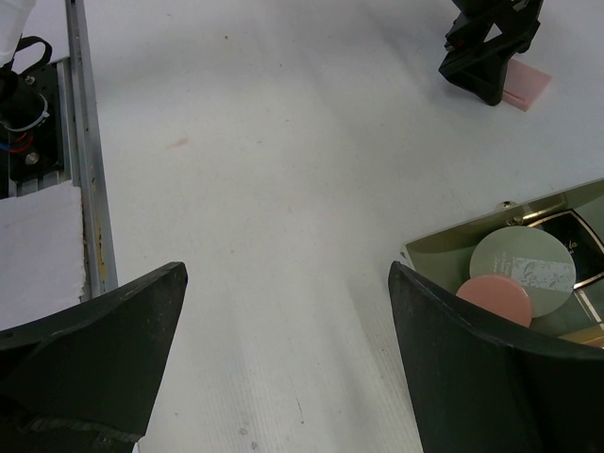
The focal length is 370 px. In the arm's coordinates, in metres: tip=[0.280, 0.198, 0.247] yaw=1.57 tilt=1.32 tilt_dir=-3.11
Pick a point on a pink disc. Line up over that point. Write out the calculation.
Pink disc: pixel (497, 294)
Where the gripper would land: (321, 348)
Gap right in the image ≈ 0.145 m
Gap up in the image ≈ 0.031 m
Image right, in the arm's axes = (cos(yaw), sin(yaw)) = (cos(1.57), sin(1.57)) = (0.001, 1.000)
Image up, in the arm's axes = (-sin(yaw), cos(yaw)) = (-1.000, 0.001)
Move = gap right × image right + gap up × image up = 0.145 × (0.001, 1.000) + 0.031 × (-1.000, 0.001) = (-0.031, 0.145) m
New position = tip + move = (0.280, 0.198) + (-0.031, 0.145) = (0.249, 0.343) m
Length of the move = √((-0.031)² + 0.145²) = 0.148 m
Lined up already (within 0.02 m)? 0.148 ≥ 0.02, so no
